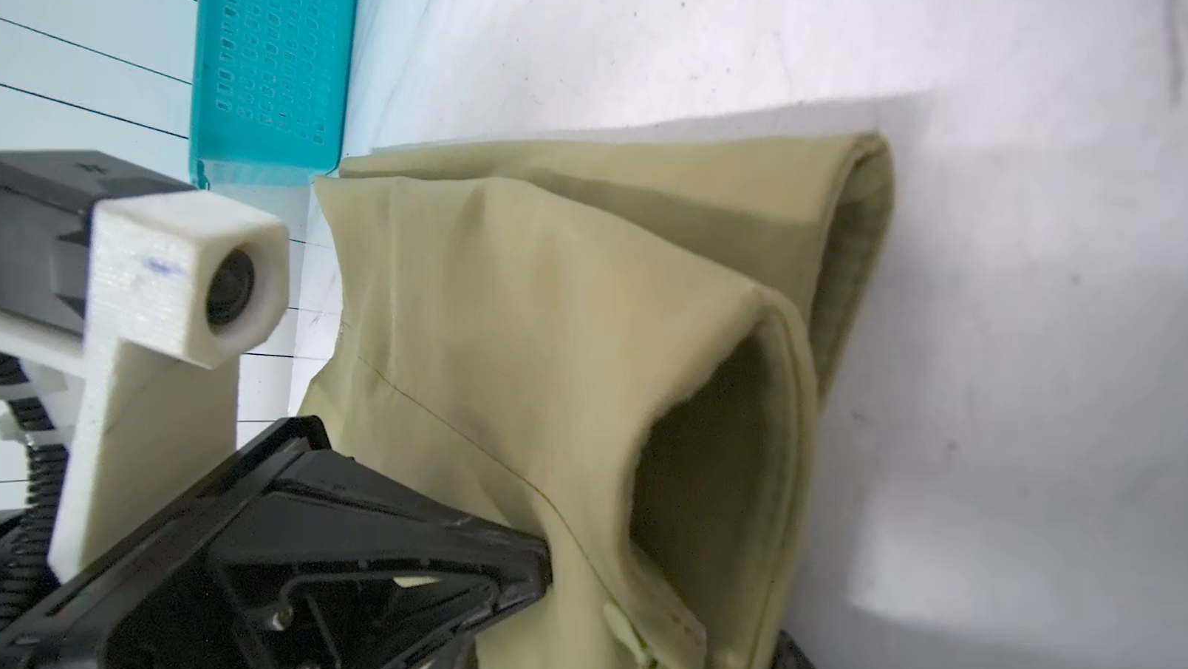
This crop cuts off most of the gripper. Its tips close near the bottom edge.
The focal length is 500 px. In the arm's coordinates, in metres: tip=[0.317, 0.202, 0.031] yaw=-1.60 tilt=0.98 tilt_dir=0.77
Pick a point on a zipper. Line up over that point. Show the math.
Zipper: pixel (648, 664)
Where the gripper would land: (636, 655)
Error right in the picture ≈ 0.002 m
Error up in the picture ≈ -0.001 m
Picture right, in the arm's axes = (cos(yaw), sin(yaw)) = (cos(-1.60), sin(-1.60)) = (-0.029, -1.000)
Picture up, in the arm's axes = (-sin(yaw), cos(yaw)) = (1.000, -0.029)
Move = error right * picture right + error up * picture up = 0.002 * (-0.029, -1.000) + (-0.001) * (1.000, -0.029) = (-0.001, -0.002) m
Target = tip + move = (0.317, 0.202) + (-0.001, -0.002) = (0.316, 0.200) m
Length of the move = sqrt((-0.001)^2 + (-0.002)^2) = 0.002 m
Lined up before the move (within 0.02 m)? 0.002 < 0.02, so yes
